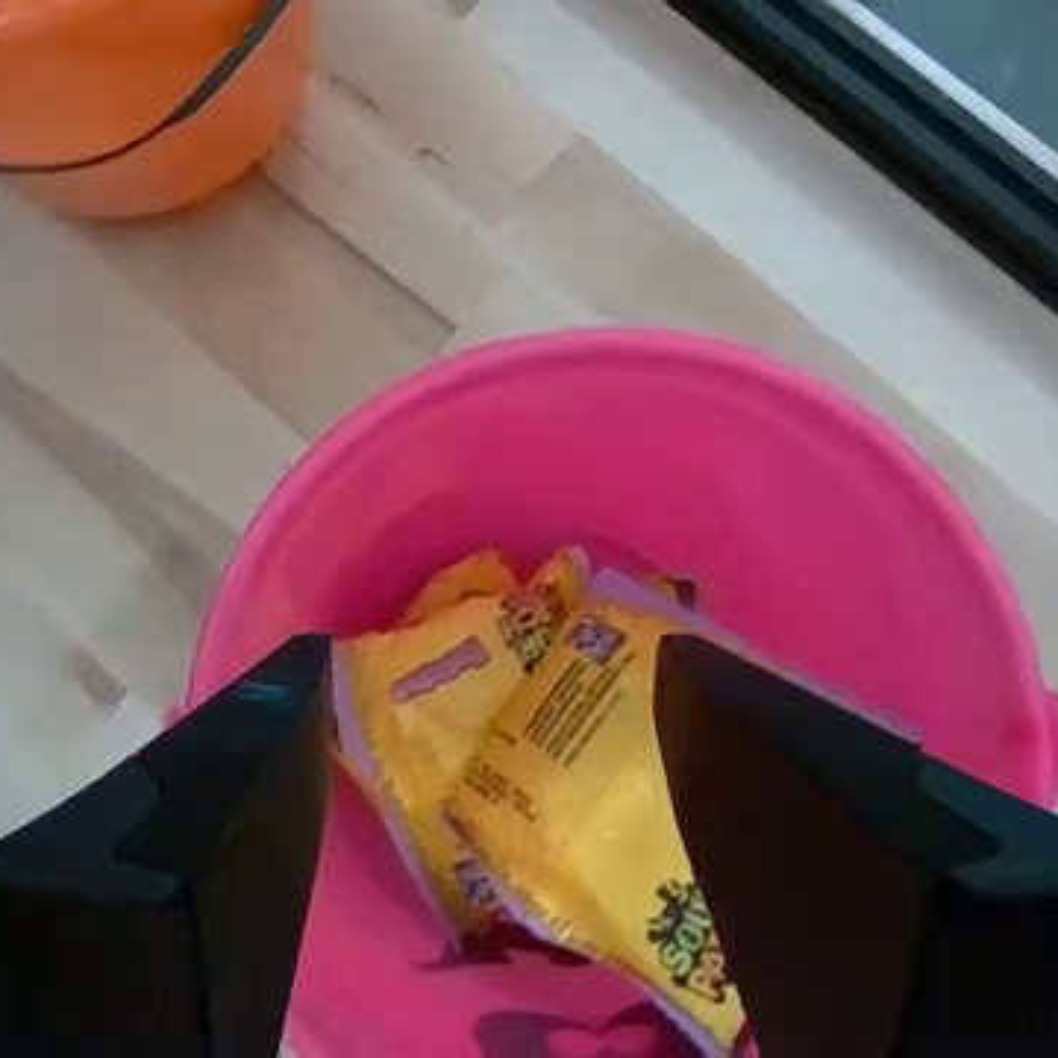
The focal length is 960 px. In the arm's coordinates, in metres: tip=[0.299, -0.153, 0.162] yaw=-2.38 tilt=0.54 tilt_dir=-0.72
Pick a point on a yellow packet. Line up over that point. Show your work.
Yellow packet: at (559, 809)
Going straight down, the gripper lands at: (501, 694)
Offset right in the picture ≈ 0.012 m
Offset up in the picture ≈ -0.025 m
Picture right, in the arm's axes = (cos(yaw), sin(yaw)) = (cos(-2.38), sin(-2.38)) = (-0.724, -0.690)
Picture up, in the arm's axes = (-sin(yaw), cos(yaw)) = (0.690, -0.724)
Move = offset right * picture right + offset up * picture up = 0.012 * (-0.724, -0.690) + (-0.025) * (0.690, -0.724) = (-0.026, 0.010) m
New position = tip + move = (0.299, -0.153) + (-0.026, 0.010) = (0.273, -0.143) m
Length of the move = sqrt((-0.026)^2 + 0.010^2) = 0.028 m
Lined up already (within 0.02 m)? 0.028 >= 0.02, so no
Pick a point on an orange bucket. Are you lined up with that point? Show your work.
Orange bucket: at (121, 101)
Going straight down, the gripper lands at: (501, 694)
Offset right in the picture ≈ -0.077 m
Offset up in the picture ≈ 0.119 m
Picture right, in the arm's axes = (cos(yaw), sin(yaw)) = (cos(-2.38), sin(-2.38)) = (-0.724, -0.690)
Picture up, in the arm's axes = (-sin(yaw), cos(yaw)) = (0.690, -0.724)
Move = offset right * picture right + offset up * picture up = -0.077 * (-0.724, -0.690) + 0.119 * (0.690, -0.724) = (0.138, -0.033) m
New position = tip + move = (0.299, -0.153) + (0.138, -0.033) = (0.437, -0.186) m
Length of the move = sqrt(0.138^2 + (-0.033)^2) = 0.142 m
Lined up (within 0.02 m)? 0.142 >= 0.02, so no
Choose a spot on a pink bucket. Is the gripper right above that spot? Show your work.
Pink bucket: at (645, 445)
Going straight down, the gripper lands at: (501, 694)
Offset right in the picture ≈ 0.029 m
Offset up in the picture ≈ 0.051 m
Picture right, in the arm's axes = (cos(yaw), sin(yaw)) = (cos(-2.38), sin(-2.38)) = (-0.724, -0.690)
Picture up, in the arm's axes = (-sin(yaw), cos(yaw)) = (0.690, -0.724)
Move = offset right * picture right + offset up * picture up = 0.029 * (-0.724, -0.690) + 0.051 * (0.690, -0.724) = (0.014, -0.057) m
New position = tip + move = (0.299, -0.153) + (0.014, -0.057) = (0.313, -0.210) m
Length of the move = sqrt(0.014^2 + (-0.057)^2) = 0.059 m
Lined up (within 0.02 m)? 0.059 >= 0.02, so no
